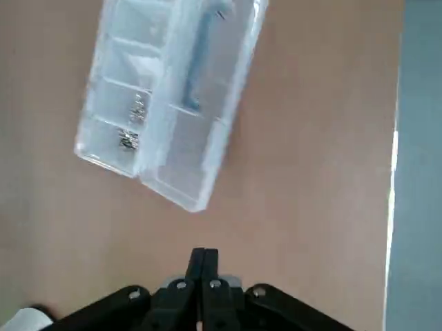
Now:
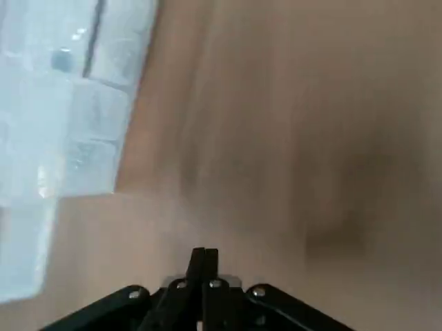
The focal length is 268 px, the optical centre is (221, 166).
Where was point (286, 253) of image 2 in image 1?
[282, 186]
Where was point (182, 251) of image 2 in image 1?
[223, 194]
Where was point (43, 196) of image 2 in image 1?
[141, 171]
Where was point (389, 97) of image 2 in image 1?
[323, 123]
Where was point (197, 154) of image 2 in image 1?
[231, 143]
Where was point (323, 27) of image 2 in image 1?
[298, 89]
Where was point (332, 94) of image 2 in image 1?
[302, 119]
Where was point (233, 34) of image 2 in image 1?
[251, 81]
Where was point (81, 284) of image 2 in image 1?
[135, 228]
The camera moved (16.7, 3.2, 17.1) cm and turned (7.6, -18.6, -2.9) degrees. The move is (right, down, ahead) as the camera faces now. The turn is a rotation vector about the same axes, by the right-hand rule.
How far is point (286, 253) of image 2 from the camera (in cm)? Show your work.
In image 1: (282, 186)
Lens distortion: small
Without the rotation = (282, 186) rotated by (-7.6, 18.6, 2.9) degrees = (385, 234)
Shift in x = 385 - 286 = 99 px
Pixels from centre = 385 - 221 = 164 px
Depth = (focal length * move right - pixels from centre * move ahead) / shift = (268 * 16.7 - 164 * 17.1) / 99 = (4475.6 - 2804.4) / 99 = 1671.2 / 99 = 16.9 cm
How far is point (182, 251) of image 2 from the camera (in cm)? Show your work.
In image 1: (223, 194)
Lens distortion: small
Without the rotation = (223, 194) rotated by (-7.6, 18.6, 2.9) degrees = (312, 236)
Shift in x = 312 - 182 = 130 px
Pixels from centre = 312 - 221 = 91 px
Depth = (focal length * move right - pixels from centre * move ahead) / shift = (268 * 16.7 - 91 * 17.1) / 130 = (4475.6 - 1556.1) / 130 = 2919.5 / 130 = 22.5 cm
